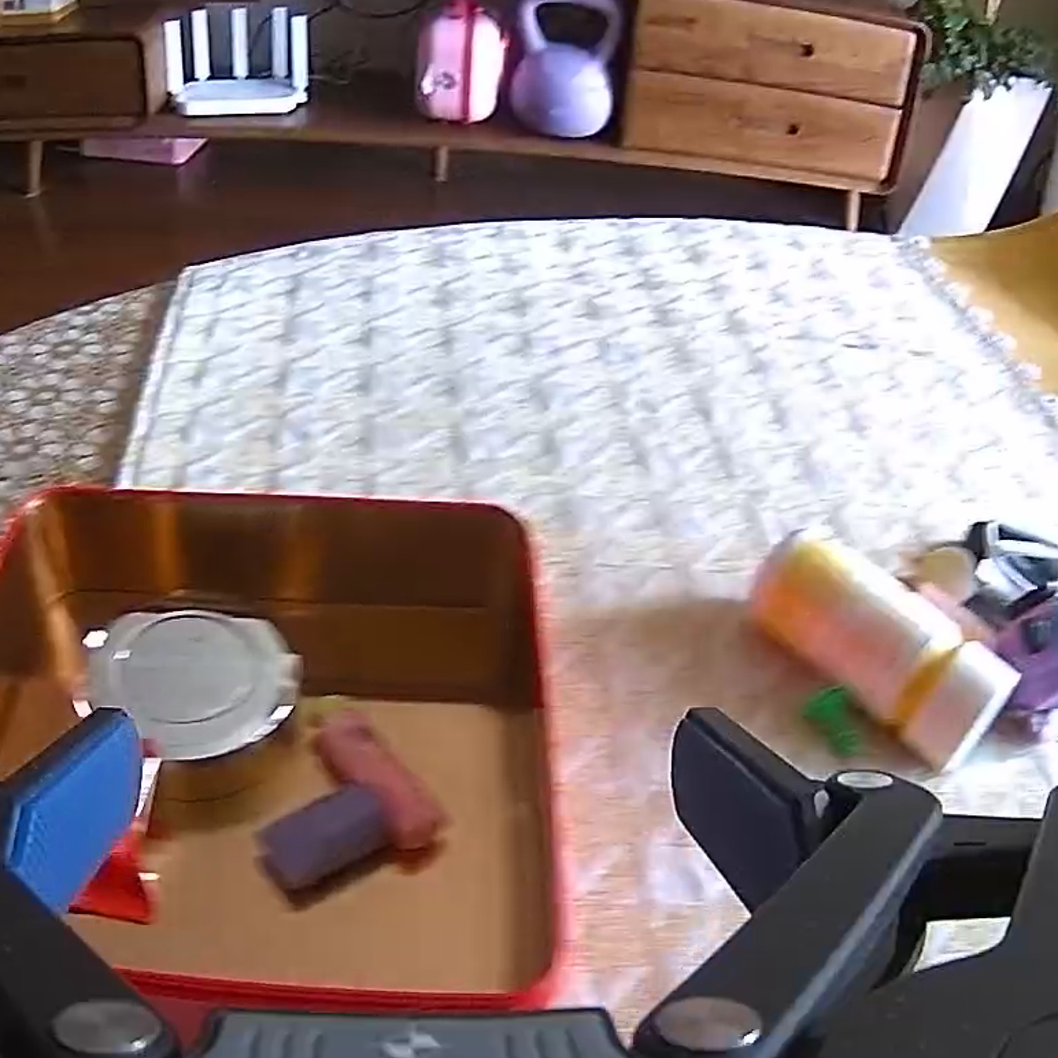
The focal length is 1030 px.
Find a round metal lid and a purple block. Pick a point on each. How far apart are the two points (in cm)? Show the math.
Round metal lid: at (202, 681), depth ≈ 32.7 cm
Purple block: at (339, 831), depth ≈ 29.8 cm
Offset in the image plane ≈ 6.1 cm
Depth offset = 32.7 - 29.8 = 2.9 cm
Distance = √(offset in the image plane² + depth offset²) = √(6.1² + 2.9²) = 6.8 cm
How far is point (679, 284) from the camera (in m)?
0.618
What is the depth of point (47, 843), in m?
0.102
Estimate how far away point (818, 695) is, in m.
0.351
